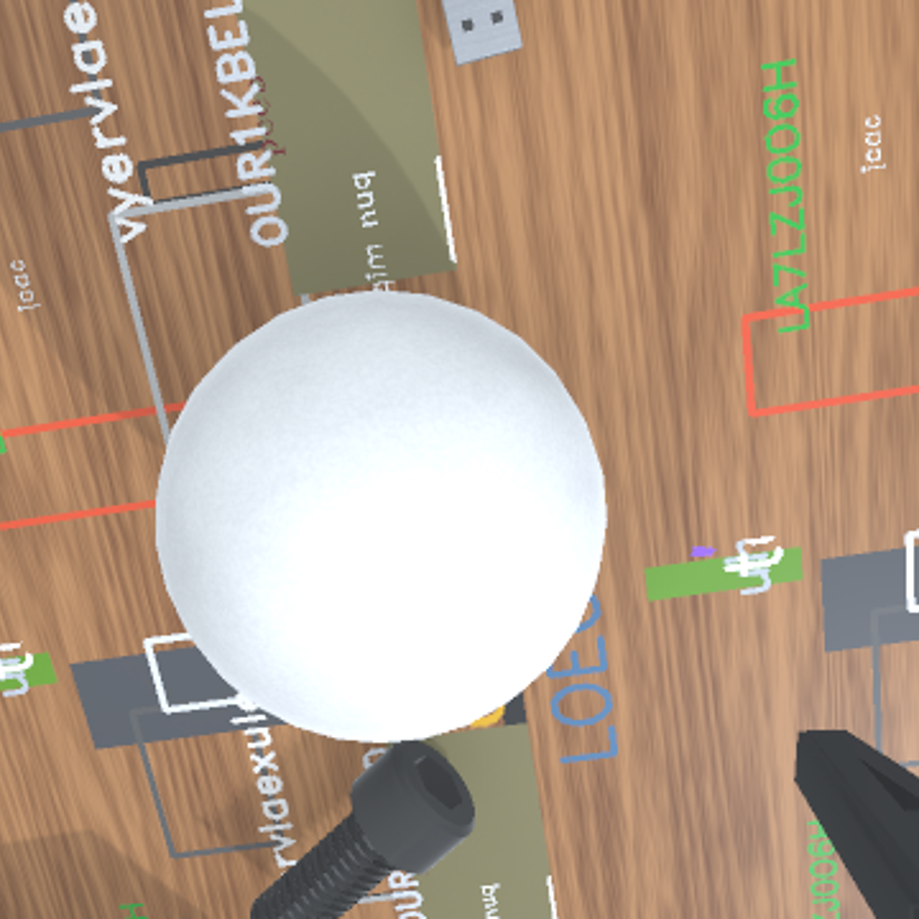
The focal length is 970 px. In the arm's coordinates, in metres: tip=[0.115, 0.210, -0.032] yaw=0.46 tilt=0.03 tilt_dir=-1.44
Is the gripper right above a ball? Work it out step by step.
Ball: at (381, 516)
Where the gripper would land: (387, 627)
Error right in the image ≈ 0.000 m
Error up in the image ≈ 0.016 m
Image right, in the arm's axes = (cos(yaw), sin(yaw)) = (cos(0.46), sin(0.46)) = (0.896, 0.444)
Image up, in the arm's axes = (-sin(yaw), cos(yaw)) = (-0.444, 0.896)
Move = error right * image right + error up * image up = 0.000 * (0.896, 0.444) + 0.016 * (-0.444, 0.896) = (-0.007, 0.014) m
Goal = tip + move = (0.115, 0.210) + (-0.007, 0.014) = (0.108, 0.224) m
Distance to move = sqrt((-0.007)^2 + 0.014^2) = 0.016 m
Lined up (within 0.02 m)? 0.016 < 0.02, so yes
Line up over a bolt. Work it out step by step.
Bolt: at (376, 836)
Where the gripper would land: (387, 627)
Error right in the image ≈ -0.008 m
Error up in the image ≈ -0.073 m
Image right, in the arm's axes = (cos(yaw), sin(yaw)) = (cos(0.46), sin(0.46)) = (0.896, 0.444)
Image up, in the arm's axes = (-sin(yaw), cos(yaw)) = (-0.444, 0.896)
Move = error right * image right + error up * image up = -0.008 * (0.896, 0.444) + (-0.073) * (-0.444, 0.896) = (0.025, -0.069) m
Goal = tip + move = (0.115, 0.210) + (0.025, -0.069) = (0.140, 0.141) m
Distance to move = sqrt(0.025^2 + (-0.069)^2) = 0.073 m
Lined up to begin with (within 0.02 m)? 0.073 >= 0.02, so no
